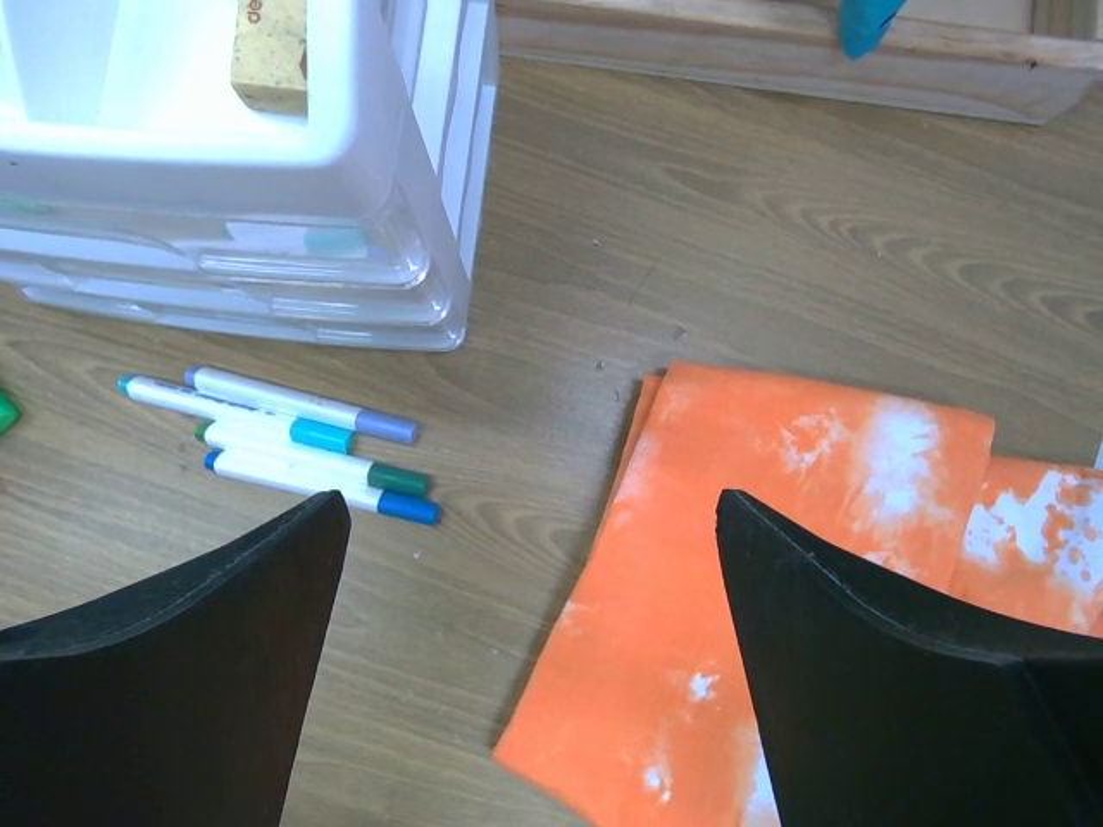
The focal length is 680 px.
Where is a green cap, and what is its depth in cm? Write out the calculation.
Pixel: (388, 478)
Opposite edges: (367, 472), (428, 487)
Apparent size = √((428 - 367)² + (487 - 472)²) = 63 px
True size ≈ 3.2 cm
Distance from the camera = focal length × true size / apparent size = 680 × 3.2 / 63 = 34.5 cm
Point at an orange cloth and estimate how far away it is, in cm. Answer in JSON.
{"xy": [633, 727], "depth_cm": 33.4}
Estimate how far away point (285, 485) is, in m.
0.35
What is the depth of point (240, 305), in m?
0.28
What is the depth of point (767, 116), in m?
0.38
